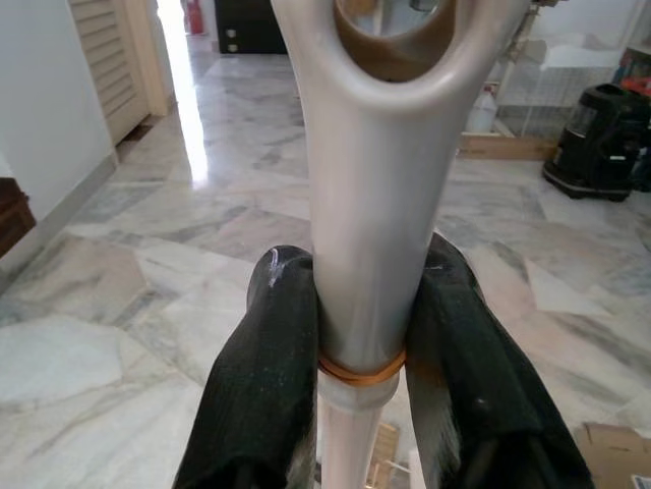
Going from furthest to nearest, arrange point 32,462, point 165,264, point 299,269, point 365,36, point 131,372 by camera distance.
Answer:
point 165,264, point 131,372, point 32,462, point 299,269, point 365,36

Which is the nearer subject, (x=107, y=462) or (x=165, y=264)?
(x=107, y=462)

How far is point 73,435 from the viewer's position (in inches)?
33.51

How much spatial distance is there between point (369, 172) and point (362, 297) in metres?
0.03

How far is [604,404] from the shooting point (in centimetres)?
94.4

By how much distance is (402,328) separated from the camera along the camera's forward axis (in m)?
0.08

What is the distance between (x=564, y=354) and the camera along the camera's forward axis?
3.482 ft

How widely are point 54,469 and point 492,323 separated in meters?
1.01

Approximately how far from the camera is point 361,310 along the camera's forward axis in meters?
0.08

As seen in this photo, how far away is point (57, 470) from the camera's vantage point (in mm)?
801

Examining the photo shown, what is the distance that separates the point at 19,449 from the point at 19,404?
0.351 feet

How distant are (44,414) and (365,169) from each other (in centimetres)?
109.5

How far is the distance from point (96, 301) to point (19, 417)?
346 mm

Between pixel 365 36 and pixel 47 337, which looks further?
pixel 47 337

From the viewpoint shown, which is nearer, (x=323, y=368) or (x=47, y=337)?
(x=323, y=368)

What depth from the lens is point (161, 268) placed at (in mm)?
1282

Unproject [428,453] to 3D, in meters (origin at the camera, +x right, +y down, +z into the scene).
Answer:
(0.017, 0.036, 0.071)

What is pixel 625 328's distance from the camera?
1.15 meters

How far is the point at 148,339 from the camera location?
1.05 meters

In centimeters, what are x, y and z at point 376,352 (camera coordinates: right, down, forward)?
(1.0, 2.3, 8.6)

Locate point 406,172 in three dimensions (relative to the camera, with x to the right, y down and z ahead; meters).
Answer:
(0.011, -0.010, 0.060)

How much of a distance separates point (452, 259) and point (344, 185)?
4.2 centimetres

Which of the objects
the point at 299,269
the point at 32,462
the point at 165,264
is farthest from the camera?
the point at 165,264
